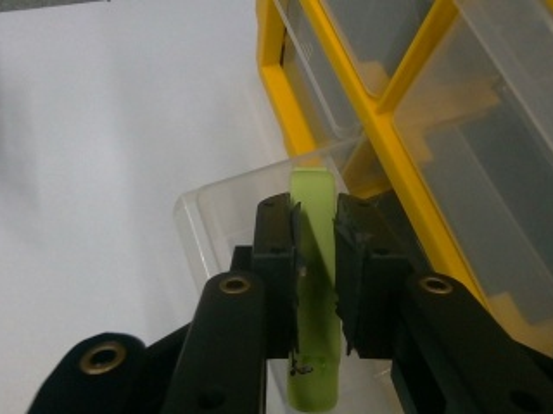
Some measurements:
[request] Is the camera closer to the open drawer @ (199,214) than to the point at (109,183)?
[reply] yes
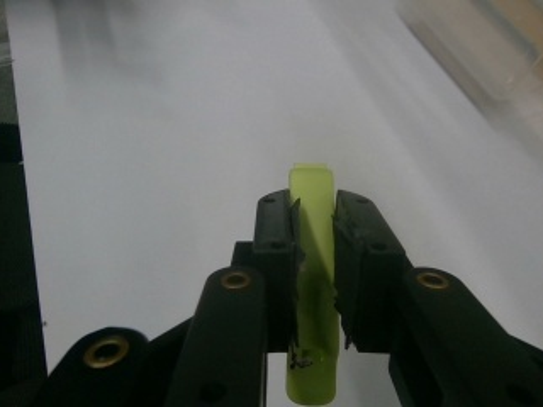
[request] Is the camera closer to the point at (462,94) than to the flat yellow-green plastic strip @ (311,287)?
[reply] no
